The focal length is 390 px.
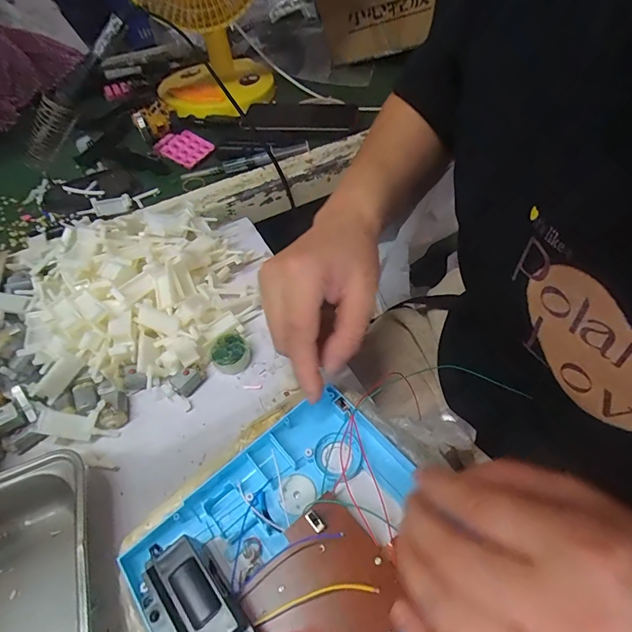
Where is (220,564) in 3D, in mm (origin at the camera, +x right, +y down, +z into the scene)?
(-55, 144, 228)

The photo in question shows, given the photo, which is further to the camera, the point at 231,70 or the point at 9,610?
the point at 231,70

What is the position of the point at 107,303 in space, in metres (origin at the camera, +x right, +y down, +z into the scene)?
(-0.183, -0.011, 0.345)

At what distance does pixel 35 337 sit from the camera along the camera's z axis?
342mm

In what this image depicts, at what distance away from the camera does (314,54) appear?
88.2 centimetres

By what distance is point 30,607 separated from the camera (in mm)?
245

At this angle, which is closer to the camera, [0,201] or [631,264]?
[631,264]

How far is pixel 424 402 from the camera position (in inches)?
14.60

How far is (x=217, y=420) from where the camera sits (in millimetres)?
316

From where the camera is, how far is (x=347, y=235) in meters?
0.26

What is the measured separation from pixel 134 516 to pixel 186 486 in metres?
0.06

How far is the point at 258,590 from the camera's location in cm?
21.2

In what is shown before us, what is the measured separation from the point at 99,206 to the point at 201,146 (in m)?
0.17

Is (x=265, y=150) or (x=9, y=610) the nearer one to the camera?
(x=9, y=610)

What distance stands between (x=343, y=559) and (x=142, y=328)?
0.25 metres

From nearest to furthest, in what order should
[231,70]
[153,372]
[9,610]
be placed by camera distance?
[9,610] < [153,372] < [231,70]

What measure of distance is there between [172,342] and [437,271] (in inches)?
22.19

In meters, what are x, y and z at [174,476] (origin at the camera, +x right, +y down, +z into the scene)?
(-0.105, 0.119, 0.292)

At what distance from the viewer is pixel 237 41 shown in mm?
758

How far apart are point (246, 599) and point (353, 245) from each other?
21.2 cm

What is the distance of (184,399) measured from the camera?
32.7 centimetres

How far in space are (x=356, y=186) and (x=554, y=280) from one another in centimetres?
16.7

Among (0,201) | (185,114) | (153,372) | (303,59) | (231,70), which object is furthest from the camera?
(303,59)
